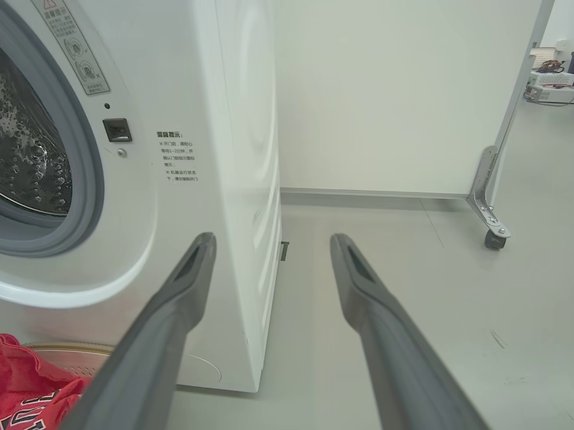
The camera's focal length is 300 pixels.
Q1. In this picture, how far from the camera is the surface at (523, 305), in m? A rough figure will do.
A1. 0.67 metres.

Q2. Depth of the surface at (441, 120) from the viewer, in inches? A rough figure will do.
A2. 31 inches.

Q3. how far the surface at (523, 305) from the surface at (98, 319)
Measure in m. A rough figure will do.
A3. 0.83 metres.

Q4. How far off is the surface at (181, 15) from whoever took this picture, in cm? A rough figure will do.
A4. 18 centimetres.

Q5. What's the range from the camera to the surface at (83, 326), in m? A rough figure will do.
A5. 0.40 metres.

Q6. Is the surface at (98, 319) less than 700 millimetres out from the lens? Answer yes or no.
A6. Yes.

